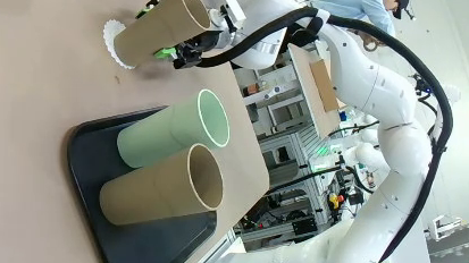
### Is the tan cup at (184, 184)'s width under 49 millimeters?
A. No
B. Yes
A

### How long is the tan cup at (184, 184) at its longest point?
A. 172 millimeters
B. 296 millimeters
A

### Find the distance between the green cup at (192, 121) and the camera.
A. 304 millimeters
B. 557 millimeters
B

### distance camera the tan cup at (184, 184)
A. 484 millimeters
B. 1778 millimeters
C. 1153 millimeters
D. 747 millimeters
A

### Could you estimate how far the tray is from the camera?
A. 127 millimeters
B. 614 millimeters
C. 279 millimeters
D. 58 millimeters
B

